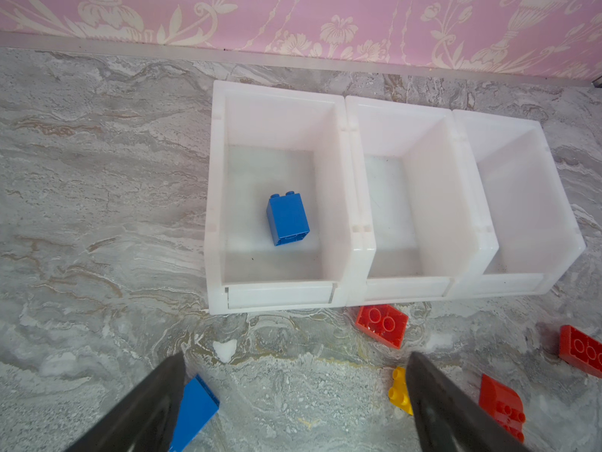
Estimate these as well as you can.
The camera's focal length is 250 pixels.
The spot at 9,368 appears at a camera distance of 19.4 cm.
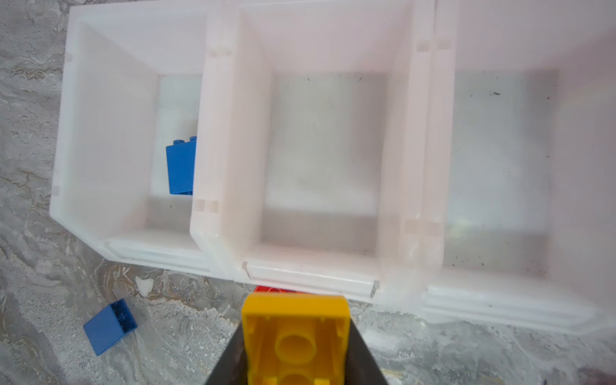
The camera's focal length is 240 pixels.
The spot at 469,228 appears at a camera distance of 19.5 cm.
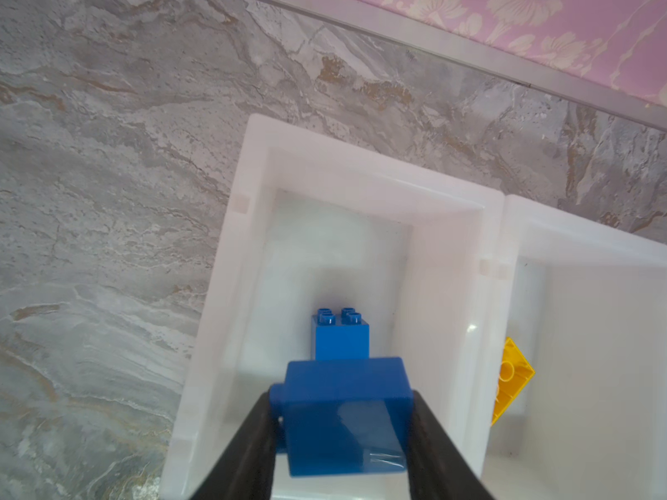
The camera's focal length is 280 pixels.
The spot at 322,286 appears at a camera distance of 19.4 cm.
